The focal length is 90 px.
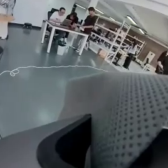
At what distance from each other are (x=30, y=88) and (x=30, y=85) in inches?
2.20

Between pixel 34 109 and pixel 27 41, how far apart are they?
2.404 m

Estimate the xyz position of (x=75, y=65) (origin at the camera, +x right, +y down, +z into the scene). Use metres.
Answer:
(-0.242, -0.515, 2.617)

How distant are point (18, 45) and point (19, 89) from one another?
164.3cm

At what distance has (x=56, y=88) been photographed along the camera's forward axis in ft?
5.501

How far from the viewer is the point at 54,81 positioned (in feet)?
5.849

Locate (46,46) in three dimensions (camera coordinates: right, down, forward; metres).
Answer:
(-1.232, -1.163, 2.794)

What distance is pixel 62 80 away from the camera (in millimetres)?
1903

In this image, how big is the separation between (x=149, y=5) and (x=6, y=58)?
14.416ft

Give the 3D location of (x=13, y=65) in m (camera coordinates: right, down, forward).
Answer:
(-1.370, -0.317, 1.603)

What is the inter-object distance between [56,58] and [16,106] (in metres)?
1.744

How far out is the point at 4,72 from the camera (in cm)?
139.6

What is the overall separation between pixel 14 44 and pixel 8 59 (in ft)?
2.650

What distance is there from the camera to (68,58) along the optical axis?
2788mm

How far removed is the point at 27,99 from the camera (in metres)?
1.268

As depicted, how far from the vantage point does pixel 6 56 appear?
5.549 feet

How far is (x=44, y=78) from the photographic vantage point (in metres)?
1.731

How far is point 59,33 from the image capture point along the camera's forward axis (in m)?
3.134
